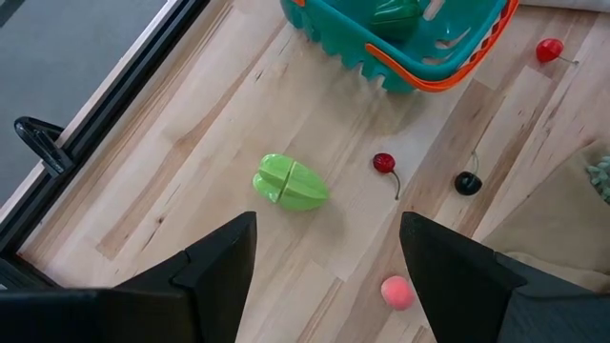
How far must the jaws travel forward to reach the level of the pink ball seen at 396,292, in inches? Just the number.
6.0

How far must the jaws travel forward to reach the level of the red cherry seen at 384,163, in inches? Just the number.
8.8

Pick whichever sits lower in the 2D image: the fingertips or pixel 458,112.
the fingertips

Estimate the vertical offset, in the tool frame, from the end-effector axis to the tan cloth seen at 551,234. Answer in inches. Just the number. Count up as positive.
-4.7

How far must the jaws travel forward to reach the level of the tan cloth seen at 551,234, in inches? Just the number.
7.6

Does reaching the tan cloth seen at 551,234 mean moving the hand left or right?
right

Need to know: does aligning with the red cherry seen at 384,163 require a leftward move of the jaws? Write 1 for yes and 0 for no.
0

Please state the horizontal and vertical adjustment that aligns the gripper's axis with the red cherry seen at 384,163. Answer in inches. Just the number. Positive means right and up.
2.9, -1.9

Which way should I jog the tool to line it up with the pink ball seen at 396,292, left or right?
right

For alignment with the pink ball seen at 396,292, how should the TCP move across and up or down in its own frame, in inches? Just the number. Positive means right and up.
3.1, -6.3

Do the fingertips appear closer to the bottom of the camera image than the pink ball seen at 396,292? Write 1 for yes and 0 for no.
0

